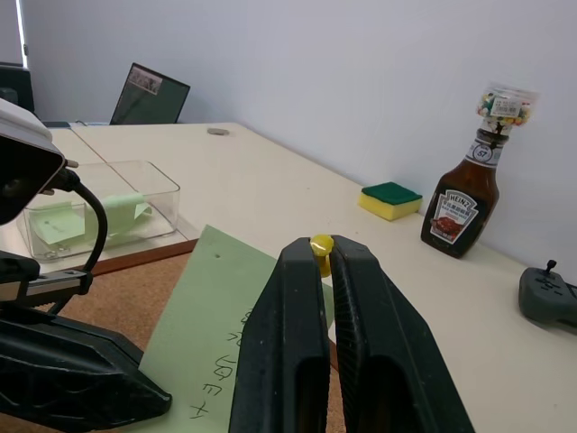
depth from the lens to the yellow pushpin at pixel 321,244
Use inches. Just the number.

3.7

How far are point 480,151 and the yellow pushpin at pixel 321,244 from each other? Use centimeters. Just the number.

43.8

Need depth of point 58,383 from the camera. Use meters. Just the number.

0.105

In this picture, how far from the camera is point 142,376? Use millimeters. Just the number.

116

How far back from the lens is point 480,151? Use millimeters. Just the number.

450

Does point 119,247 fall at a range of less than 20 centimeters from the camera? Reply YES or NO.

NO

